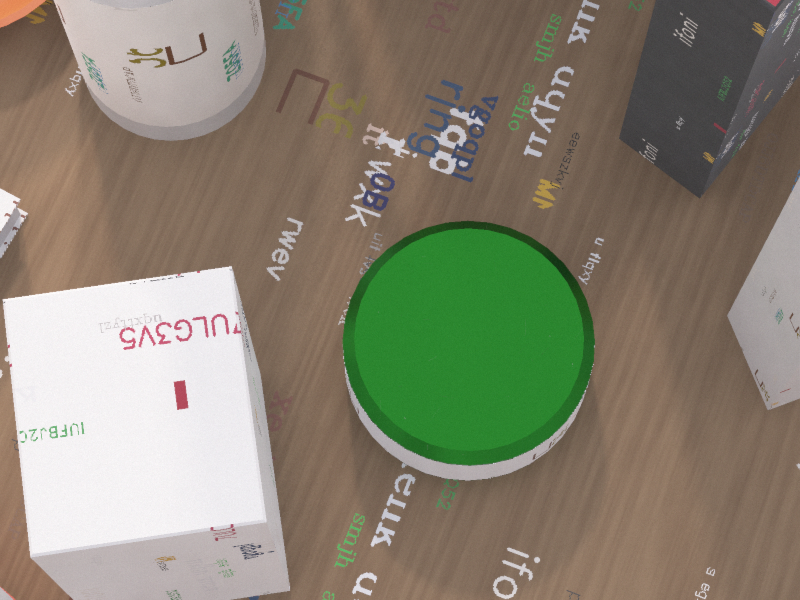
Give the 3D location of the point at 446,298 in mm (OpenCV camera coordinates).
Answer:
(16, -1, 766)

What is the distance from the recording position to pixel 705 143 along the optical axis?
2.508 ft

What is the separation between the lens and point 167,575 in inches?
27.81

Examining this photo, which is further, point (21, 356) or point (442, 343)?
point (442, 343)

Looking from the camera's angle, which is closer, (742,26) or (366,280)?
(742,26)

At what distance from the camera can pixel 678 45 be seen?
71.2 centimetres

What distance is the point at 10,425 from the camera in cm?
79.1

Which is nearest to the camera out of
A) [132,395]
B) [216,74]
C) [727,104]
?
[132,395]

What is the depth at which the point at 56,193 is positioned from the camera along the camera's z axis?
0.814 meters

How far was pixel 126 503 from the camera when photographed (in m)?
0.645

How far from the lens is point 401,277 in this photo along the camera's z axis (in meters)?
0.768

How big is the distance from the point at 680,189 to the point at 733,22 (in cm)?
14.9

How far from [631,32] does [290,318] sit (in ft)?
0.536

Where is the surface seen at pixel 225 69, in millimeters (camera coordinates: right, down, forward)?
(-59, -79, 776)

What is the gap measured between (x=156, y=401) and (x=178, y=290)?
3.3cm

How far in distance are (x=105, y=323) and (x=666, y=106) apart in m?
0.214

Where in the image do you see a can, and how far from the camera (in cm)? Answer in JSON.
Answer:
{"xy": [468, 350], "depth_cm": 76.2}

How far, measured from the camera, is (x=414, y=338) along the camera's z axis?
763 mm
